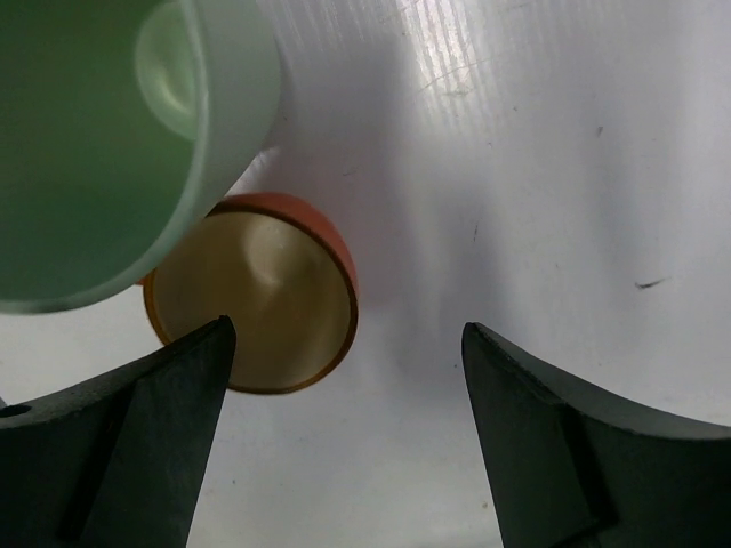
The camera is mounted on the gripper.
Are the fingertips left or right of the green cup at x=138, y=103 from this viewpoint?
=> Right.
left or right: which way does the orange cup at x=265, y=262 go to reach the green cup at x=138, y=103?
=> Left.
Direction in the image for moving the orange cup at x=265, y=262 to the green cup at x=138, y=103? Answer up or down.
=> Up.
